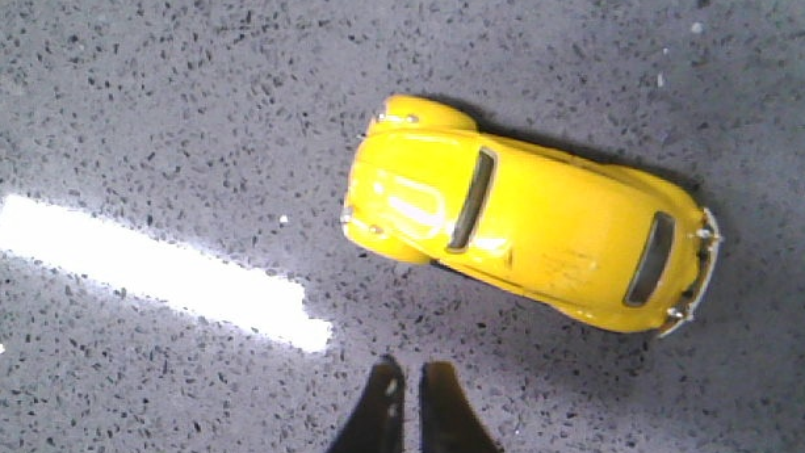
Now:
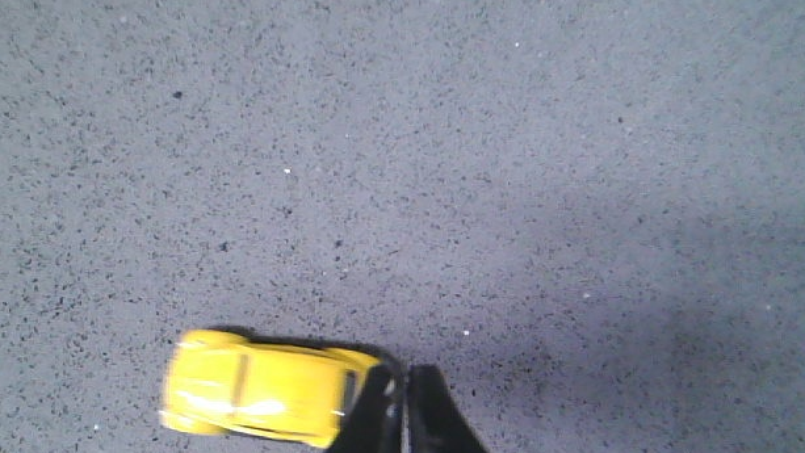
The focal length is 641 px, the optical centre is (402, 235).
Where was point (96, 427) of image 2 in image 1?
[283, 219]
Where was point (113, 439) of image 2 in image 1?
[305, 241]
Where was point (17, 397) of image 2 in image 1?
[178, 151]
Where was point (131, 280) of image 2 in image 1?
[356, 3]
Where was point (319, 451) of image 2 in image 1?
[600, 330]
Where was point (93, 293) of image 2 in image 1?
[297, 14]
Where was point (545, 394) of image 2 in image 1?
out of view
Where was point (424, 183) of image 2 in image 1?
out of view
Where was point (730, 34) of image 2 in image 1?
out of view
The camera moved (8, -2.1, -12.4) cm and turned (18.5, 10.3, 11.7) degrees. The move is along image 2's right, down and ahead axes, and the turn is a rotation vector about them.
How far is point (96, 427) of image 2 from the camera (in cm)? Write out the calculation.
Match in image 1: (283, 219)
Lens distortion: small
Without the rotation = (283, 219) rotated by (-18.5, -10.3, -11.7) degrees = (170, 477)
Parallax in x = 170 - 96 = 74 px
Pixels from centre = 170 - 402 = -232 px
Depth = (focal length * move right - pixels from centre * move ahead) / parallax = (641 * 8 - (-232) * (-12.4)) / 74 = (5128 - 2876.8) / 74 = 2251.2 / 74 = 30.4 cm
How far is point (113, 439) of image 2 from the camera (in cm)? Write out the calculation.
Match in image 1: (305, 241)
Lens distortion: small
Without the rotation = (305, 241) rotated by (-18.5, -10.3, -11.7) degrees = (198, 496)
Parallax in x = 198 - 113 = 85 px
Pixels from centre = 198 - 402 = -204 px
Depth = (focal length * move right - pixels from centre * move ahead) / parallax = (641 * 8 - (-204) * (-12.4)) / 85 = (5128 - 2529.6) / 85 = 2598.4 / 85 = 30.6 cm
